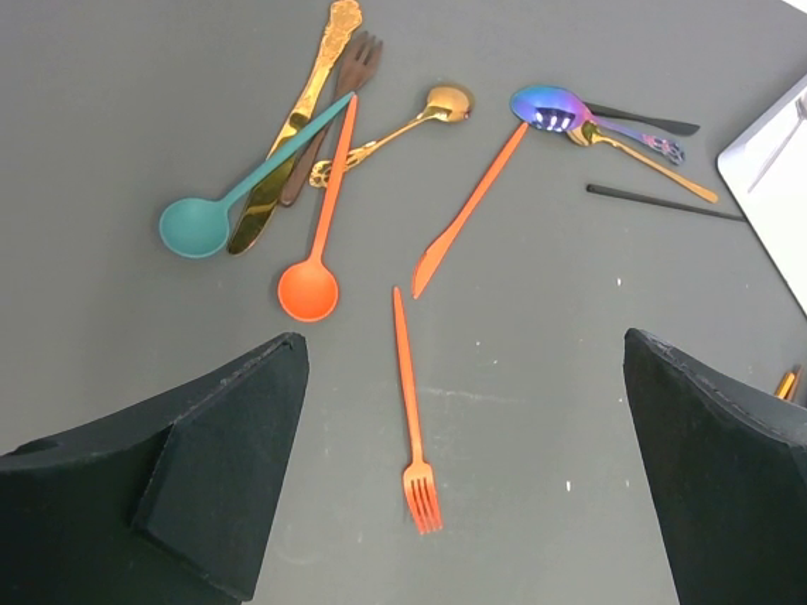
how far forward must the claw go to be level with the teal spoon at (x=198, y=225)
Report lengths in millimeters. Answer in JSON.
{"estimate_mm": 178}

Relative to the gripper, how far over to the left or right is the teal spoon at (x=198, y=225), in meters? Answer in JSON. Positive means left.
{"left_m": 0.177}

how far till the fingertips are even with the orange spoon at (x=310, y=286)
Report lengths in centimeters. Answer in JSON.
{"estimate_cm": 16.4}

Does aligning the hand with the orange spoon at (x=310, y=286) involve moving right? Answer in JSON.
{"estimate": false}

